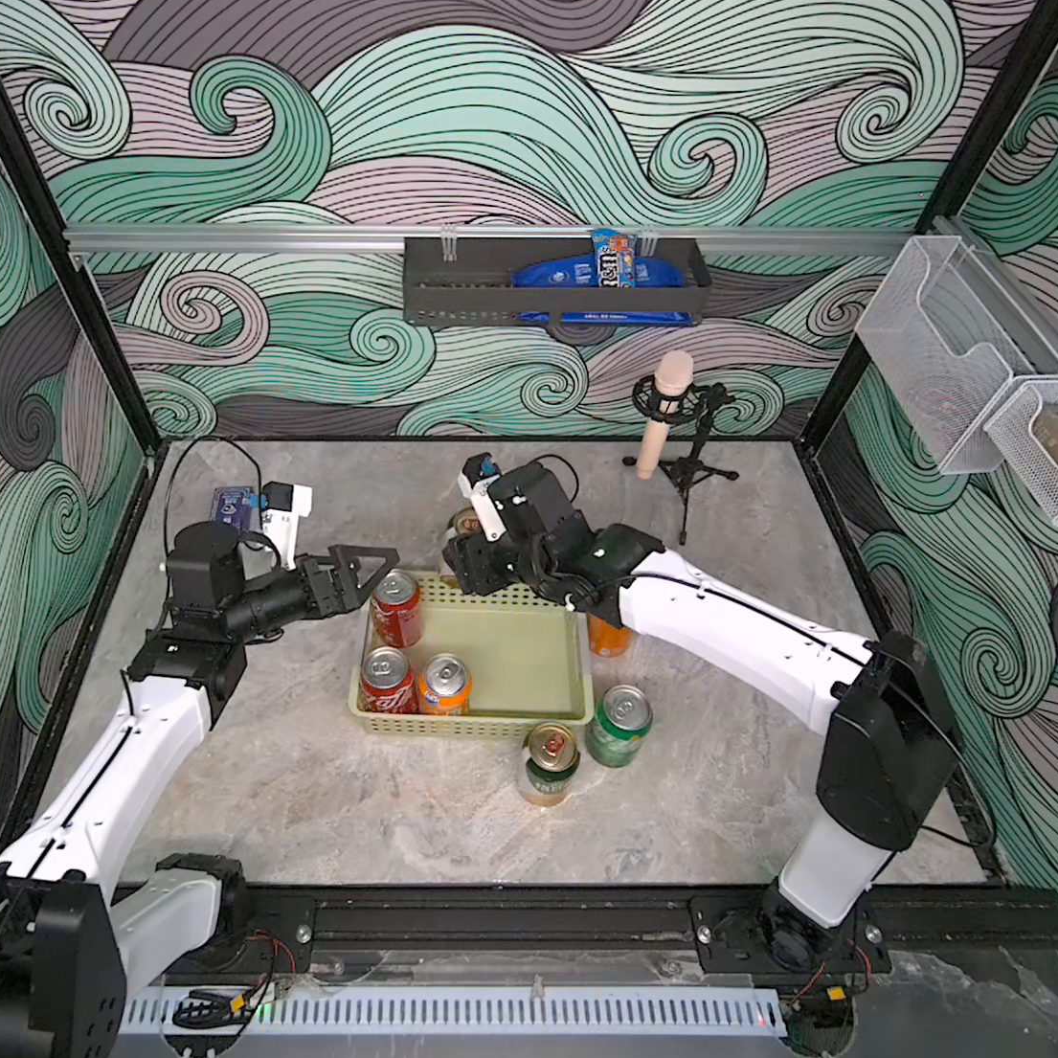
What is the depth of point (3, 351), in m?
0.878
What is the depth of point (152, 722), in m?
0.527
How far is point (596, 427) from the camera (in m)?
1.261
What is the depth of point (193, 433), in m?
1.263
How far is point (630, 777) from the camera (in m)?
0.860
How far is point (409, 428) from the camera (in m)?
1.262
